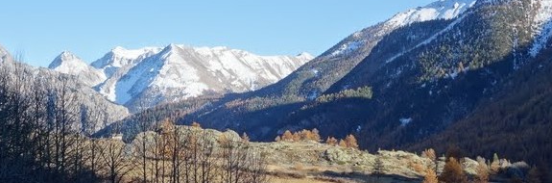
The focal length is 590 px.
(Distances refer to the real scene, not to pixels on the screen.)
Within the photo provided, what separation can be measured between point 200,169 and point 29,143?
3668 cm

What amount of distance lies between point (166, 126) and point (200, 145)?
15.7ft

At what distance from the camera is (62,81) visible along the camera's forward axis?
161ft

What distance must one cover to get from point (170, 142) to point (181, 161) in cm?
691

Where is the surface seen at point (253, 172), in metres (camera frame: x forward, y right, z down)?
(56.25, -2.07, 7.65)

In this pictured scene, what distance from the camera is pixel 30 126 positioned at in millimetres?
39800

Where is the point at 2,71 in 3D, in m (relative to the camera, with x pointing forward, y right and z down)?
(44.65, -20.39, -1.48)

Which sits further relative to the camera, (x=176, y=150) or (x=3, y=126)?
(x=176, y=150)

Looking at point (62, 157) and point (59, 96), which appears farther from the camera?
point (59, 96)

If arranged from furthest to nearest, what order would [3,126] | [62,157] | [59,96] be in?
[59,96] → [62,157] → [3,126]

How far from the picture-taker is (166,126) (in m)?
58.3

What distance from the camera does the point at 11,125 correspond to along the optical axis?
34793mm

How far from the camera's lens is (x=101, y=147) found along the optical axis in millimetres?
50933

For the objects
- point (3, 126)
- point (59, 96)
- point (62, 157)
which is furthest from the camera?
point (59, 96)

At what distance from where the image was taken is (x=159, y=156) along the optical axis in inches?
2775

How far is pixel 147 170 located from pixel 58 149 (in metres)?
36.6

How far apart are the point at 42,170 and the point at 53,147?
34.6ft

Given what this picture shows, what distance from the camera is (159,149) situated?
58938 mm

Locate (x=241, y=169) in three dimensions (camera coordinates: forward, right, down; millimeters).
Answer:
(56614, -3274, 7427)

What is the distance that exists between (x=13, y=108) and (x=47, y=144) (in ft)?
10.5

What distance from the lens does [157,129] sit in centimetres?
4947

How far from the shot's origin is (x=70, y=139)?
47.4m
